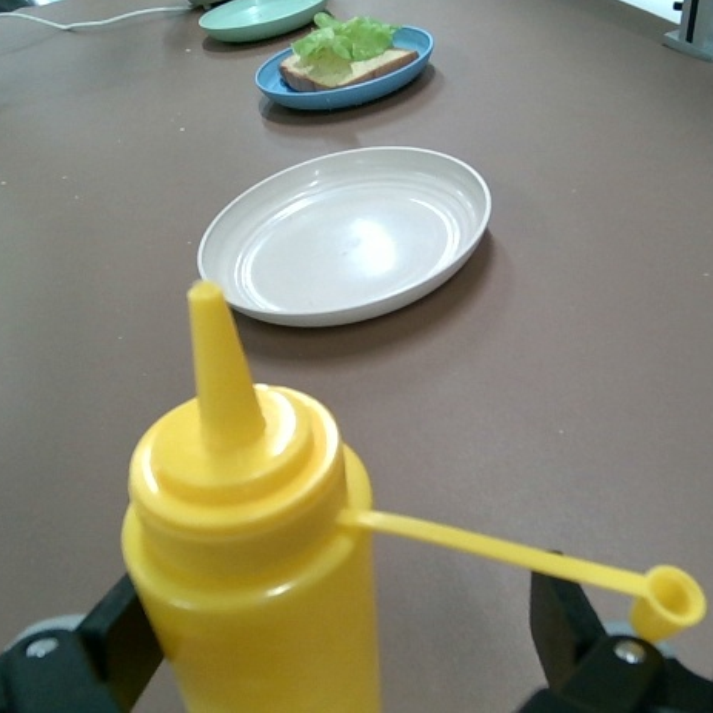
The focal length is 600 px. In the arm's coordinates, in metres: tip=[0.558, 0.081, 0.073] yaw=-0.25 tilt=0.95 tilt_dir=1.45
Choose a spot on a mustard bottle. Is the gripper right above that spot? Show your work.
Mustard bottle: pixel (261, 592)
Where the gripper would land: (362, 563)
Gap right in the image ≈ -0.008 m
Gap up in the image ≈ -0.028 m
Image right, in the arm's axes = (cos(yaw), sin(yaw)) = (cos(-0.25), sin(-0.25)) = (0.969, -0.247)
Image up, in the arm's axes = (-sin(yaw), cos(yaw)) = (0.247, 0.969)
Move = gap right × image right + gap up × image up = -0.008 × (0.969, -0.247) + (-0.028) × (0.247, 0.969) = (-0.015, -0.025) m
Goal = tip + move = (0.558, 0.081) + (-0.015, -0.025) = (0.543, 0.056) m
Distance to move = √((-0.015)² + (-0.025)²) = 0.029 m
Lined up (within 0.02 m)? 0.029 ≥ 0.02, so no
